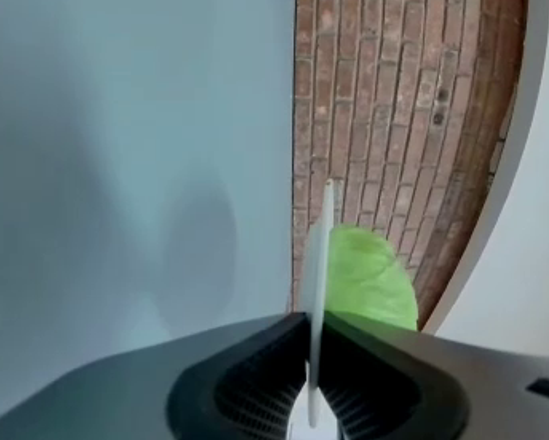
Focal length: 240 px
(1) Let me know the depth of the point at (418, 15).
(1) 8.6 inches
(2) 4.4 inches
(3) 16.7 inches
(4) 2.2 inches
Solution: 3
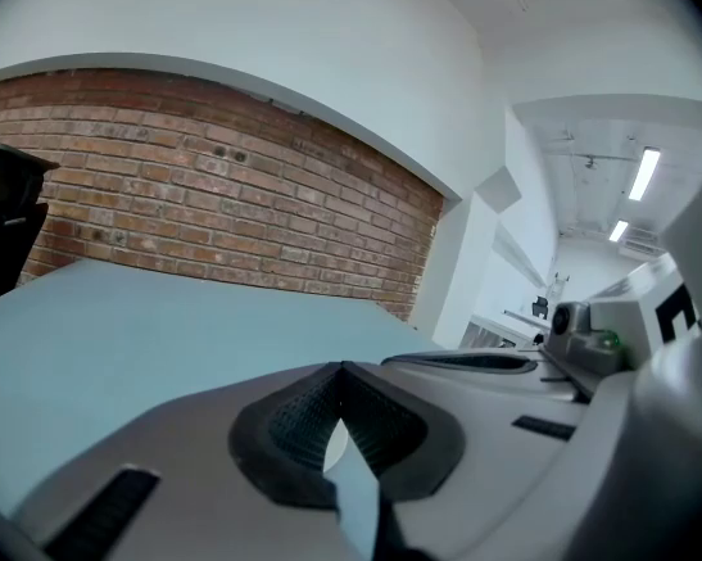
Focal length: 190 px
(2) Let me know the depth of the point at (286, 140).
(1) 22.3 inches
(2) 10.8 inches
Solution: 1
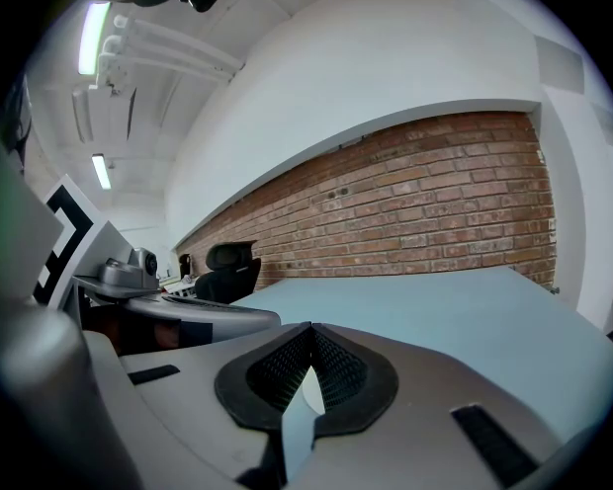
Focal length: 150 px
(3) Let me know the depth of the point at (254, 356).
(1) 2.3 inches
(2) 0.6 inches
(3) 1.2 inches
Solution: 1
